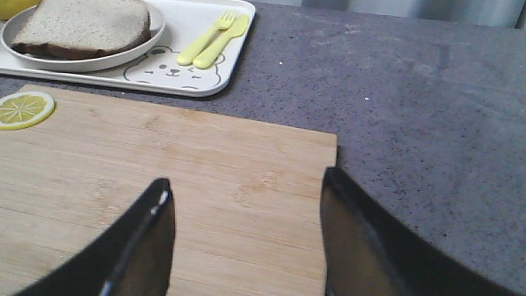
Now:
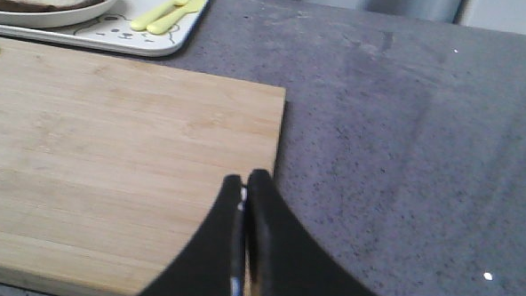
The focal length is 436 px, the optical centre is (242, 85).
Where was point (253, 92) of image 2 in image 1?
[304, 143]
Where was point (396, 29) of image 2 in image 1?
[453, 41]
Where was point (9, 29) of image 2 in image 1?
[62, 76]
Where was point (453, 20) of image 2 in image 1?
[516, 24]
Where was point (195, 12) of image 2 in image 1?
[240, 37]
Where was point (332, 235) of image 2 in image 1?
out of view
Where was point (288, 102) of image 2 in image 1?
[340, 148]
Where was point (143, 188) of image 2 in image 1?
[200, 273]
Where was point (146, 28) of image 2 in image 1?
[192, 62]
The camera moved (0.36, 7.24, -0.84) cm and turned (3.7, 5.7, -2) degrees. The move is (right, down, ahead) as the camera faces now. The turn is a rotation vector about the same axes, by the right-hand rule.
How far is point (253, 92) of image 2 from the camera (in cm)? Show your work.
Match in image 1: (304, 143)
Lens distortion: small
Without the rotation = (304, 143) rotated by (-3.7, -5.7, 2) degrees = (258, 173)
Parallax in y = 173 - 92 = 81 px
Pixels from centre = 173 - 85 = 88 px
Depth = (focal length * move down - pixels from centre * move ahead) / parallax = (436 * 7.24 - 88 * (-0.84)) / 81 = (3156.64 - (-73.92)) / 81 = 3230.56 / 81 = 39.9 cm
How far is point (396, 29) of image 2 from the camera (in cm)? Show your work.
Match in image 1: (453, 41)
Lens distortion: small
Without the rotation = (453, 41) rotated by (-3.7, -5.7, 2) degrees = (402, 77)
Parallax in y = 77 - 29 = 48 px
Pixels from centre = 77 - 85 = -8 px
Depth = (focal length * move down - pixels from centre * move ahead) / parallax = (436 * 7.24 - (-8) * (-0.84)) / 48 = (3156.64 - 6.72) / 48 = 3149.92 / 48 = 65.6 cm
